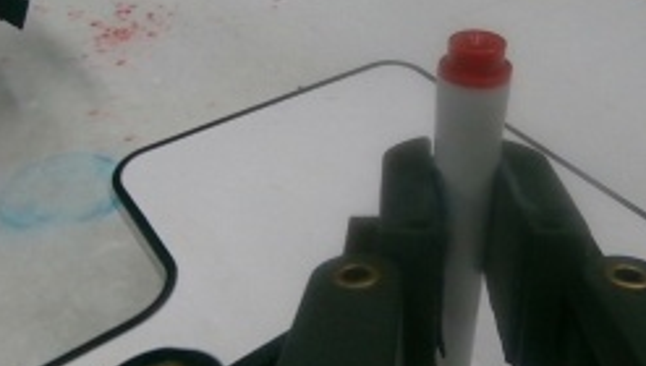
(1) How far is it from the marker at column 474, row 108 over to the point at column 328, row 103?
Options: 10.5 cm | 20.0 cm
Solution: 20.0 cm
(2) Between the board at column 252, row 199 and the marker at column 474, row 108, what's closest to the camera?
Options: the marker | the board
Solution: the marker
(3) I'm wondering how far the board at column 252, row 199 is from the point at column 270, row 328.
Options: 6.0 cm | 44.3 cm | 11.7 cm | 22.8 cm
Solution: 6.0 cm
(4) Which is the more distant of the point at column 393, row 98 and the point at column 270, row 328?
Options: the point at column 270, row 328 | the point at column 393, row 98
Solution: the point at column 393, row 98
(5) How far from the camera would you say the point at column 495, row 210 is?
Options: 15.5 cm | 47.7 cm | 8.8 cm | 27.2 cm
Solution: 8.8 cm
